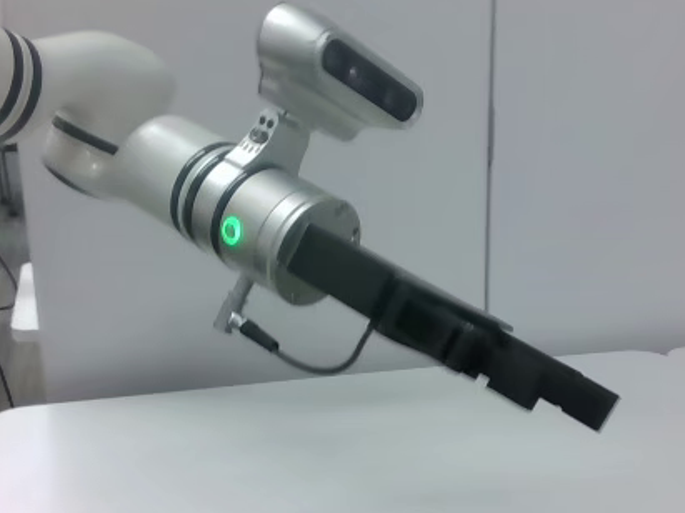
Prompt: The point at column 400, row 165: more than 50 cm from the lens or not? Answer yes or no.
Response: yes

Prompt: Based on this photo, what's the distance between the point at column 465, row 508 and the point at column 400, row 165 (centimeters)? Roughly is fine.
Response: 34 cm

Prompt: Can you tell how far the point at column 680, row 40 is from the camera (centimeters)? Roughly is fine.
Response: 90 cm

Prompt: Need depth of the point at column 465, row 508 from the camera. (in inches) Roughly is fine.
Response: 26 in

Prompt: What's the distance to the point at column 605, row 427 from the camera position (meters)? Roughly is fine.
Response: 0.77 m

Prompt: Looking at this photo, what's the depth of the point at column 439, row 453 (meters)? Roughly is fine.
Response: 0.73 m

